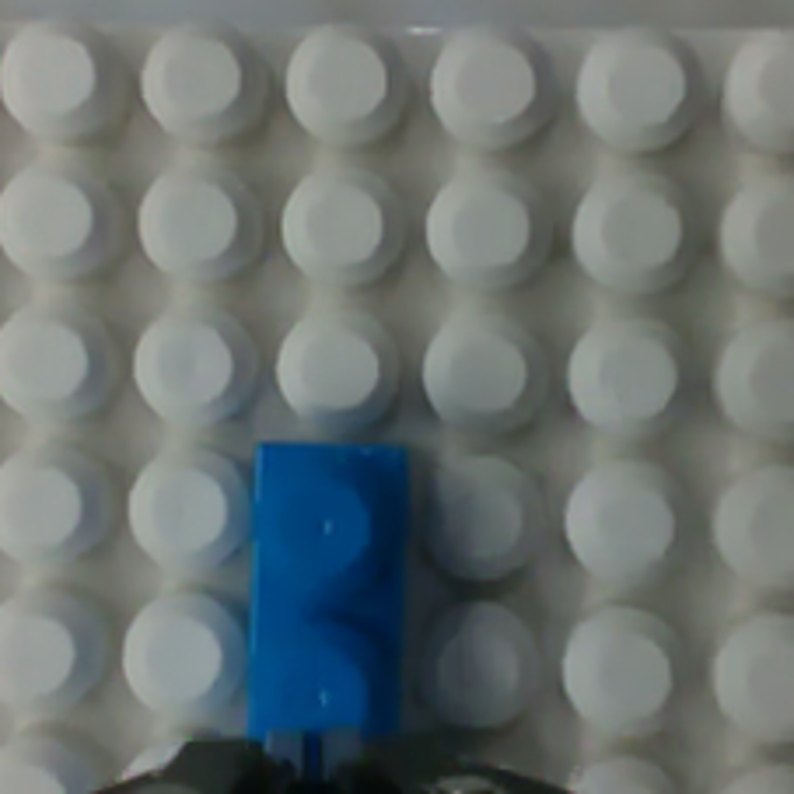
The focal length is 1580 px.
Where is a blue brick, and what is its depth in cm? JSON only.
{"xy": [327, 487], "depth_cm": 29.9}
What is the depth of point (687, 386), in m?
0.338
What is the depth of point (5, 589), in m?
0.348
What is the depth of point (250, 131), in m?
0.348
